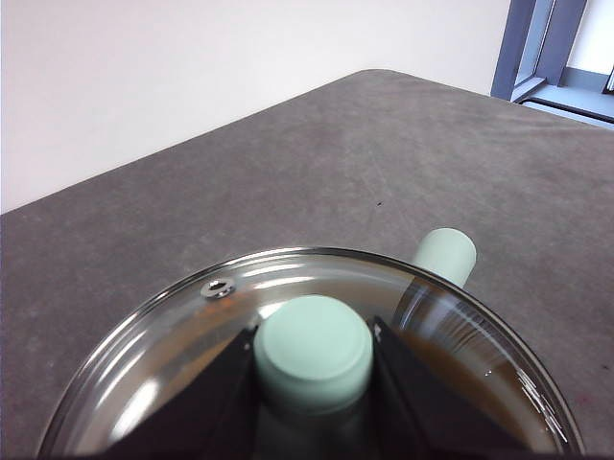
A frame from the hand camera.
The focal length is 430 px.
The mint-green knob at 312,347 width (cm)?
2.6
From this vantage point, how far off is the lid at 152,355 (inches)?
6.3
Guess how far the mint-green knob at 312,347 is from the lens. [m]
0.108
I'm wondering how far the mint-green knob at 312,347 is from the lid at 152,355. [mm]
81
